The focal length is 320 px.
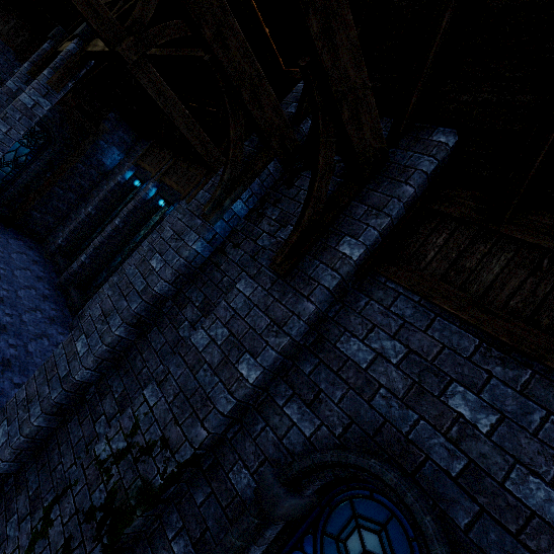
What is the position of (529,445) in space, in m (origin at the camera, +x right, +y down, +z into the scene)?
(1.63, 1.09, 2.00)

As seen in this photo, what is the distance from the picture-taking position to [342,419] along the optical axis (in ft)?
8.62

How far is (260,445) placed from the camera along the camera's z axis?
2861mm

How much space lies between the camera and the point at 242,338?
125 inches

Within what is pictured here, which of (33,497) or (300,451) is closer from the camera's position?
(300,451)

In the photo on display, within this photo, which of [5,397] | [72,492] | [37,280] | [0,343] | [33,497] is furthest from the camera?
[37,280]

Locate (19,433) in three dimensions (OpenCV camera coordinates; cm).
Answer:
(-322, 198, 415)

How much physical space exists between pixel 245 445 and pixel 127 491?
1.16m

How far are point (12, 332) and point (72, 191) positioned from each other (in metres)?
9.48

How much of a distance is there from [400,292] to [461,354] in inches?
29.0

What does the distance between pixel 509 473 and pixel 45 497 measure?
4.75 metres

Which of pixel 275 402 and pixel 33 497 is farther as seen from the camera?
pixel 33 497

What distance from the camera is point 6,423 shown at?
173 inches

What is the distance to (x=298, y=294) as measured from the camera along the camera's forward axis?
3123 millimetres

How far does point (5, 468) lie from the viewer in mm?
4169

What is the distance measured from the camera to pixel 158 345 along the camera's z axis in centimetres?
415

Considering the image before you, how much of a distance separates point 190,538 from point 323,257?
276 cm

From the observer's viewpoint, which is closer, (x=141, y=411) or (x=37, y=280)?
(x=141, y=411)

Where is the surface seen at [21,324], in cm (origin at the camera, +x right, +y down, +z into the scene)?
(-717, 136, 940)

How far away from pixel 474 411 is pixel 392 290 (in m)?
1.17

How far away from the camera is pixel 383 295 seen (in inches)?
118

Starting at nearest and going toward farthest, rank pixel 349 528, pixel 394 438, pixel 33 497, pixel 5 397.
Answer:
pixel 394 438
pixel 349 528
pixel 33 497
pixel 5 397

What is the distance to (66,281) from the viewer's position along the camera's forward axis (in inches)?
514
